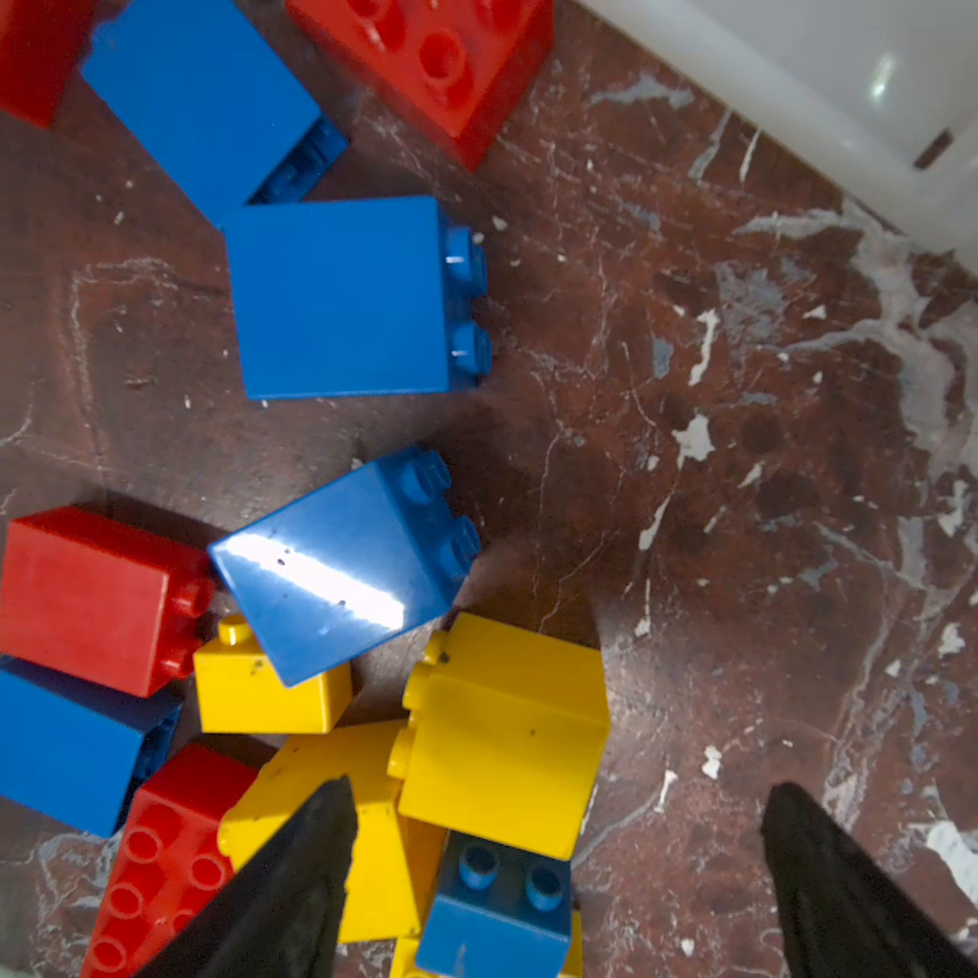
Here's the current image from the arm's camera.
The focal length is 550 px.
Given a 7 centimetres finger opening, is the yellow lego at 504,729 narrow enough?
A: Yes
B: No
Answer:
A
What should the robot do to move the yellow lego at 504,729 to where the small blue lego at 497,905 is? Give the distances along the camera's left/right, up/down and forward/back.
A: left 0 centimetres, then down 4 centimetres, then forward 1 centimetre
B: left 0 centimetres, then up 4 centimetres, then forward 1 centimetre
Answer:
A
